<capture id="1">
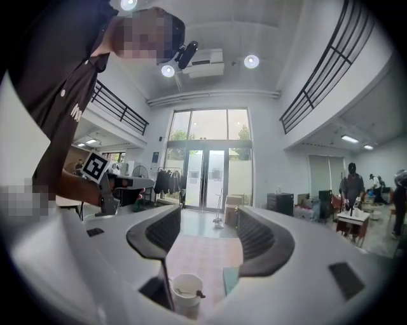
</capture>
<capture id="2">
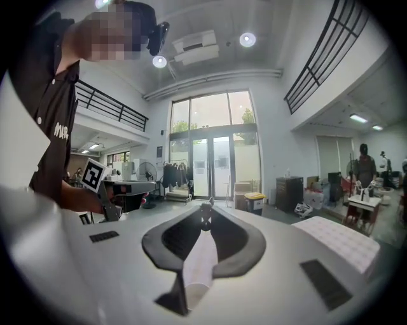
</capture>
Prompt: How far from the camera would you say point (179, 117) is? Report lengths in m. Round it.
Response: 3.9 m

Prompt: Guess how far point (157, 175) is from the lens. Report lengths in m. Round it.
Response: 3.6 m

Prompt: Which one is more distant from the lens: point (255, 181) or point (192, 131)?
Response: Point (192, 131)

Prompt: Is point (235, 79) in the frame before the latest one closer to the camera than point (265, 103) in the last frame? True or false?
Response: False

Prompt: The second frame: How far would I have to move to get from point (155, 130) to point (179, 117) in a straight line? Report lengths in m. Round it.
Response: 1.2 m

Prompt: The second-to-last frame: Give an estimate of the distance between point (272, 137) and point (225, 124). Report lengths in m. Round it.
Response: 1.9 m

